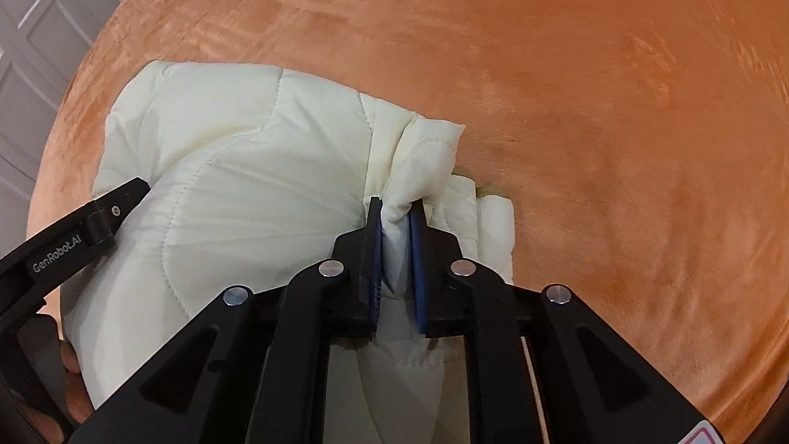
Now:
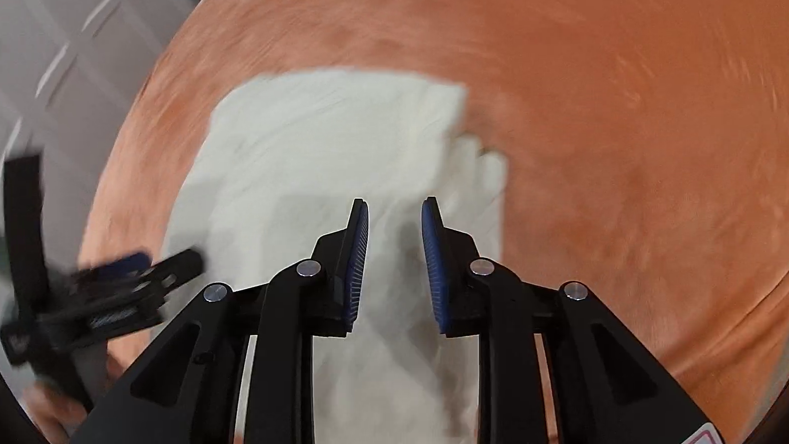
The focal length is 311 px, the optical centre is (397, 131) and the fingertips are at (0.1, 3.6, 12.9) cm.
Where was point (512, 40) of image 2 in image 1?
[494, 11]
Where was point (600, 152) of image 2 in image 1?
[632, 163]
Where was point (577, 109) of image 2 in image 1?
[595, 102]
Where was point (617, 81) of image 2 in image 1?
[636, 66]
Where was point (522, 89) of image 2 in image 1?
[518, 75]
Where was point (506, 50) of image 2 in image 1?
[488, 23]
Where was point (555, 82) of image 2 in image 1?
[560, 65]
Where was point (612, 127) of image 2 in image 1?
[642, 128]
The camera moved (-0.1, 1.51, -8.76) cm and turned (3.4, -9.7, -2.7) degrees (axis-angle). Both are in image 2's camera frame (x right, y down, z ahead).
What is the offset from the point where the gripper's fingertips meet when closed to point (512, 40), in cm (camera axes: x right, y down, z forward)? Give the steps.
Same point in image 1: (494, 11)
Lens distortion: small
With the camera's turn undone = (494, 11) rotated by (-3.4, 9.7, 2.7) degrees = (558, 30)
Disparity in x = 558 - 512 = 46 px
Pixels from centre = 558 - 397 = 161 px
Depth = (focal length * move right - pixels from centre * move ahead) / disparity = (311 * (-0.1) - 161 * (-8.76)) / 46 = (-31.1 - (-1410.36)) / 46 = 1379.26 / 46 = 30.0 cm
Right of the camera ≈ 12.0 cm
Down from the camera ≈ -9.5 cm
From the fingertips = (right, down, depth) - fingertips = (12.0, -9.5, 30.0) - (0.1, 3.6, 12.9) = (11.9, -13.1, 17.1) cm
Would closing now pinch that exact spot? no
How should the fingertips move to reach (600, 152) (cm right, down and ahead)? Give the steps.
Same point in image 1: (632, 163)
Lens distortion: too large to triangulate
Estimated depth ≈ 20.6 cm
Right of the camera ≈ 16.0 cm
Down from the camera ≈ 1.7 cm
From the fingertips = (right, down, depth) - fingertips = (16.0, 1.7, 20.6) - (0.1, 3.6, 12.9) = (15.9, -1.9, 7.7) cm
Would closing now pinch that exact spot? no
